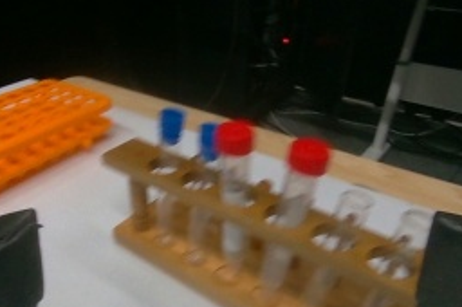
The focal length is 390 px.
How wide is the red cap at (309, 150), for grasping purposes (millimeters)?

18 mm

